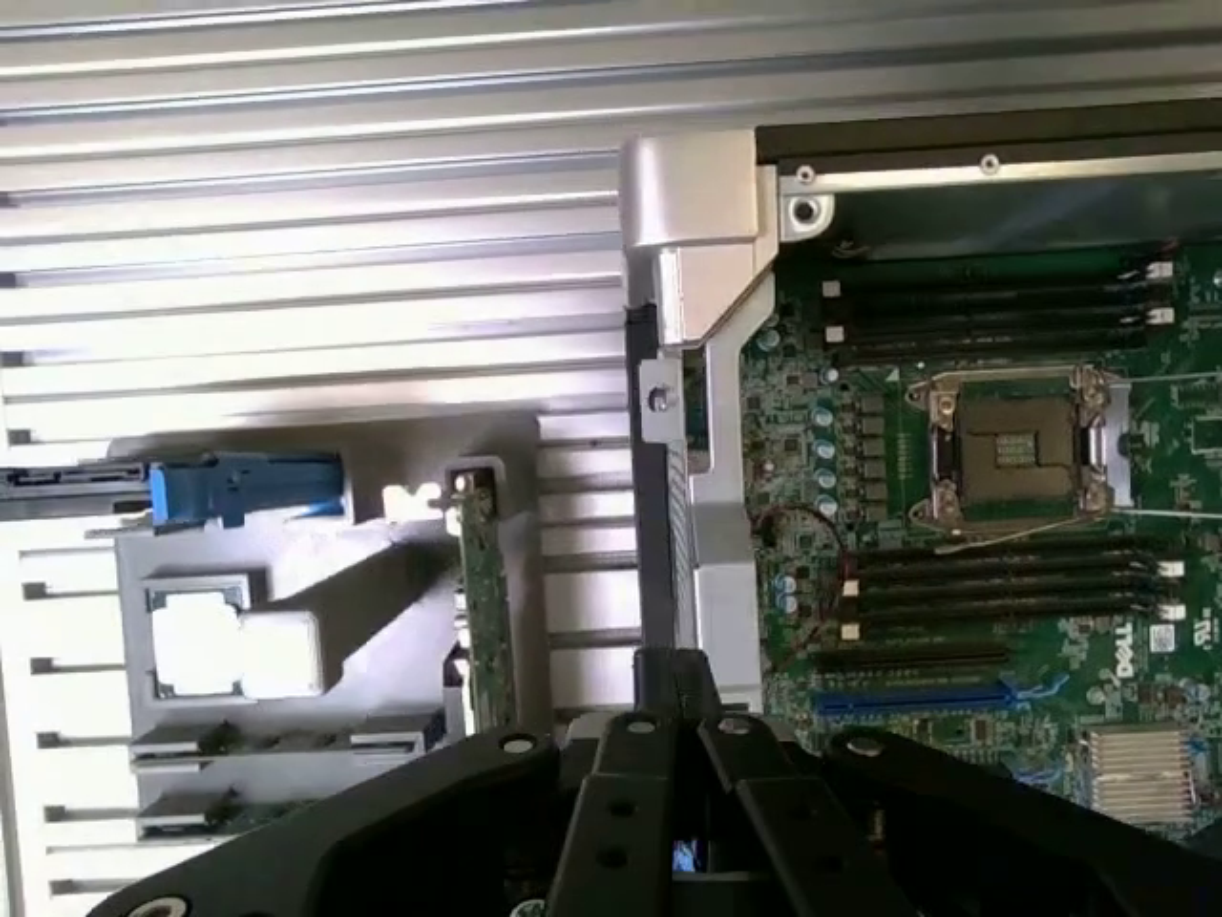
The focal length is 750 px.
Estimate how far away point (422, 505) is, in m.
0.252
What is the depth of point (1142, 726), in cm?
35.6
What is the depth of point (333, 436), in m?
0.376
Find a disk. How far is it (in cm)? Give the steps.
Location: (251, 490)
Endpoints: (245, 453), (247, 514)
Size in the image = sqrt((247 - 245)**2 + (514 - 453)**2) = 61 px
True size ~ 2.2 cm
Distance from the camera = focal length * true size / size in the image = 750 * 2.2 / 61 = 27.0 cm
